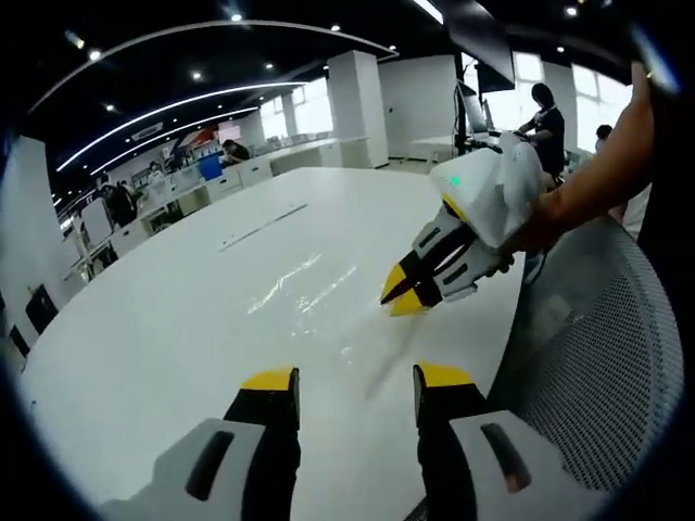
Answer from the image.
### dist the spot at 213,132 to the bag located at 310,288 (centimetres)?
About 697.5 cm, straight-line.

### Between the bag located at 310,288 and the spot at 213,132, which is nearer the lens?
the bag located at 310,288

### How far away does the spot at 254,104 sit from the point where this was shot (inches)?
That's 206.7 in.

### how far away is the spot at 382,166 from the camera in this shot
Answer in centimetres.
I'd estimate 449.5 cm.

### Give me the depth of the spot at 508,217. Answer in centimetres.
12.7 cm or so.

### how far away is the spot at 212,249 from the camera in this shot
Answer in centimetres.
Around 51.7 cm.

